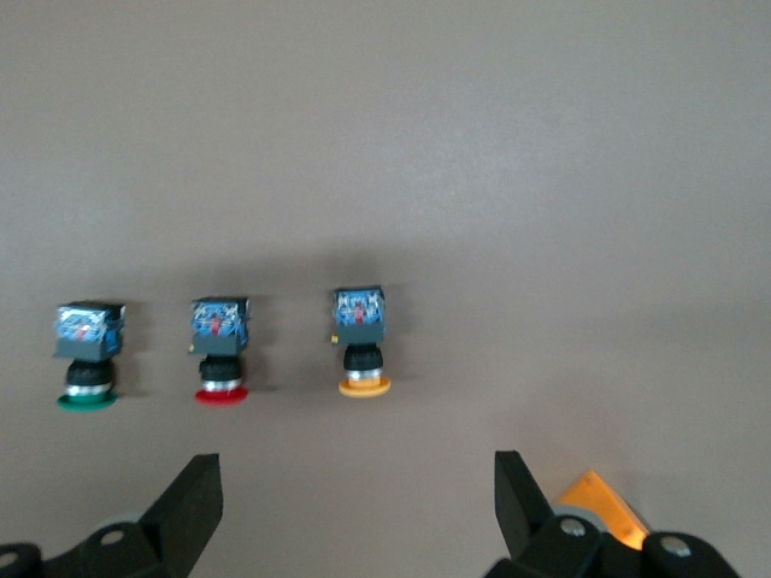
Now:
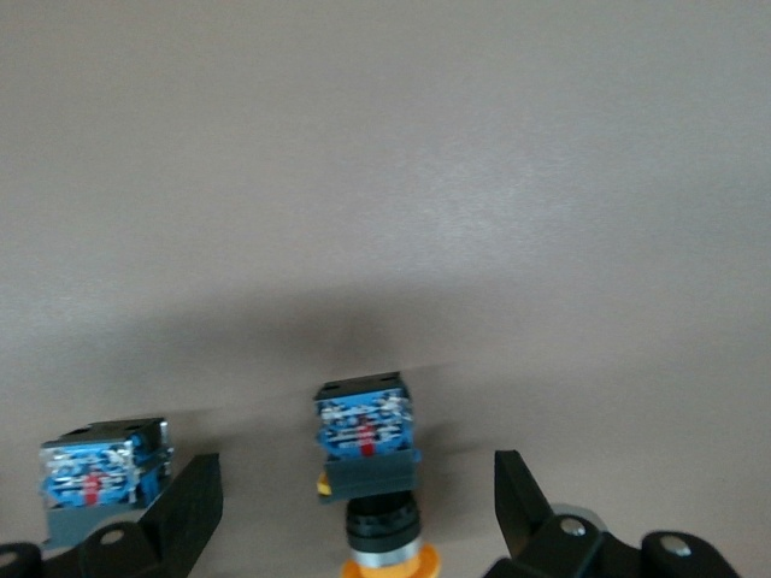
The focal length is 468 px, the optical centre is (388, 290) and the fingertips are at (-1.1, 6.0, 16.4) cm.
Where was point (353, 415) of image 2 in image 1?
[353, 301]
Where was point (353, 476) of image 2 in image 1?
[350, 333]
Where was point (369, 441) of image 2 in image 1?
[360, 315]
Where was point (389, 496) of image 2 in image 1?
[368, 344]
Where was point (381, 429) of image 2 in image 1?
[367, 310]
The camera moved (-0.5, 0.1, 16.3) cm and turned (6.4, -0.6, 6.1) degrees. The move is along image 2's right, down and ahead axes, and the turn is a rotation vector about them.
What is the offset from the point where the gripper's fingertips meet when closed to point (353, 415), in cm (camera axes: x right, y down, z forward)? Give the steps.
Match in image 1: (353, 301)
Lens distortion: small
With the camera's turn undone = (353, 301) rotated by (-6.4, 0.6, -6.1) degrees = (362, 357)
Disparity in y = 357 - 415 = -58 px
Pixels from centre = 357 - 290 = 67 px
Depth = (focal length × move down - pixels from centre × move ahead) / disparity = (468 × 0.1 - 67 × 16.3) / (-58) = (46.8 - 1092.1) / (-58) = -1045.3 / (-58) = 18.0 cm
Right of the camera = (x - centre x) × depth / focal length = (353 - 388) × 18.0 / 468 = -1.3 cm
Down from the camera = (y - centre y) × depth / focal length = (415 - 290) × 18.0 / 468 = 4.8 cm
From the fingertips = (right, down, depth) - fingertips = (-1.3, 4.8, 18.0) - (-1.1, 6.0, 16.4) = (-0.2, -1.2, 1.6) cm
Between the fingers? no
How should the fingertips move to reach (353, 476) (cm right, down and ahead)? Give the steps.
Match in image 1: (350, 333)
Lens distortion: small
With the camera's turn undone = (350, 333) rotated by (-6.4, 0.6, -6.1) degrees = (362, 390)
Disparity in y = 390 - 476 = -86 px
Pixels from centre = 390 - 290 = 100 px
Depth = (focal length × move down - pixels from centre × move ahead) / disparity = (468 × 0.1 - 100 × 16.3) / (-86) = (46.8 - 1630) / (-86) = -1583.2 / (-86) = 18.4 cm
Right of the camera = (x - centre x) × depth / focal length = (353 - 388) × 18.4 / 468 = -1.4 cm
Down from the camera = (y - centre y) × depth / focal length = (476 - 290) × 18.4 / 468 = 7.3 cm
From the fingertips = (right, down, depth) - fingertips = (-1.4, 7.3, 18.4) - (-1.1, 6.0, 16.4) = (-0.3, 1.3, 2.0) cm
Between the fingers? no
